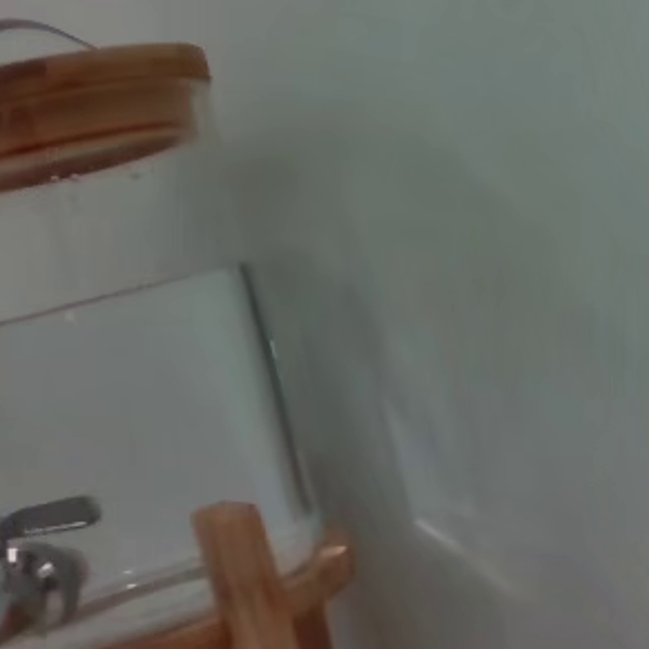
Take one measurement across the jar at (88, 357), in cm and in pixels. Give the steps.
True size ≈ 21.9 cm
Edges: (11, 64), (159, 627)
Size in the image = √((159 − 11)² + (627 − 64)²) = 582 px
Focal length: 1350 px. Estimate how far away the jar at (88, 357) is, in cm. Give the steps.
Distance = focal length × true size / size in the image = 1350 × 21.9 / 582 = 50.8 cm
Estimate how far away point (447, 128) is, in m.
0.588
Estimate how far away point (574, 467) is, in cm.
58.4
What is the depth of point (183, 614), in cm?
51.7
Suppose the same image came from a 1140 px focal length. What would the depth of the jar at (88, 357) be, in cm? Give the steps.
Distance = focal length × true size / size in the image = 1140 × 21.9 / 582 = 42.9 cm
